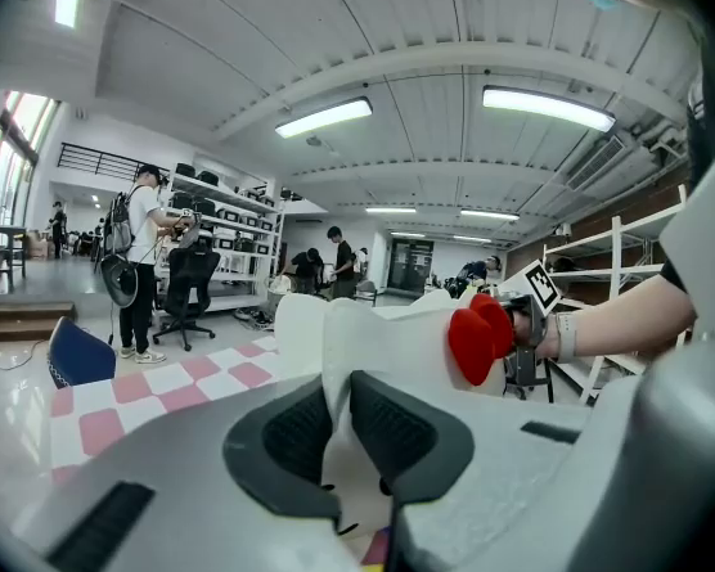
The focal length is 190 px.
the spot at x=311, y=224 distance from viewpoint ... 5.41 m
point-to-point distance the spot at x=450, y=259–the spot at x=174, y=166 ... 6.49 m
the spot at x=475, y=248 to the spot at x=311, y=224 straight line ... 4.98 m
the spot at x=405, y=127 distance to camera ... 2.10 m
